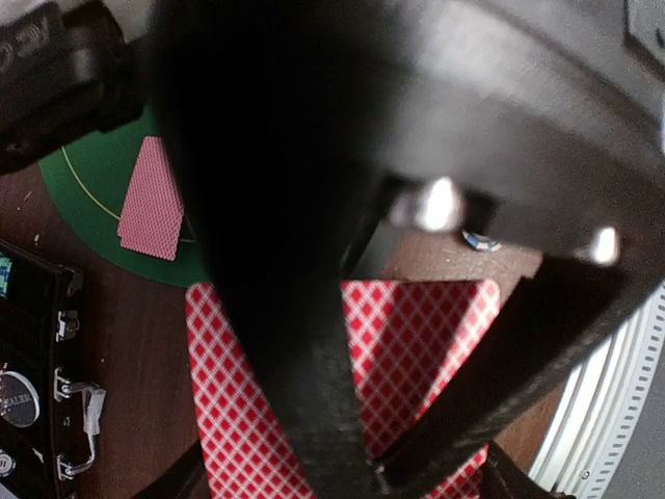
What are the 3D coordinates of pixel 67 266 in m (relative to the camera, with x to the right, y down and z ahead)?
(-0.234, 0.006, 0.235)

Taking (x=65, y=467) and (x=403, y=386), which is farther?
(x=65, y=467)

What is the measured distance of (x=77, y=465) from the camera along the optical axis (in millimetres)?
232

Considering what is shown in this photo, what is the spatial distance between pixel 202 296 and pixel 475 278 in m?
0.240

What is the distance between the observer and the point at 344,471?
0.048m

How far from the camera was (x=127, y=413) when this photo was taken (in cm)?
25.7

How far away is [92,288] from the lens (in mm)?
257

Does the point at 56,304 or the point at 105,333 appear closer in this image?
the point at 56,304

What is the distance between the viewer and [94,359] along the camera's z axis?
25.7 cm

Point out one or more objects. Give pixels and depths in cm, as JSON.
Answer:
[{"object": "pink-backed card deck", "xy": [239, 416], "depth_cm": 6.4}]

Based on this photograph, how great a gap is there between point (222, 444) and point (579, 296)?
7.2cm

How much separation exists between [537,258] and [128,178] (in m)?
0.353

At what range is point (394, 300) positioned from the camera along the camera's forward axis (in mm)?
65

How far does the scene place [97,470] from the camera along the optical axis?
0.256 meters

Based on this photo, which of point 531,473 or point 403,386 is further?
point 531,473

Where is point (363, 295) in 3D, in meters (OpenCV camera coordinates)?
(0.004, 0.007, 0.064)

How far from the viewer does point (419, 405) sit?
66mm
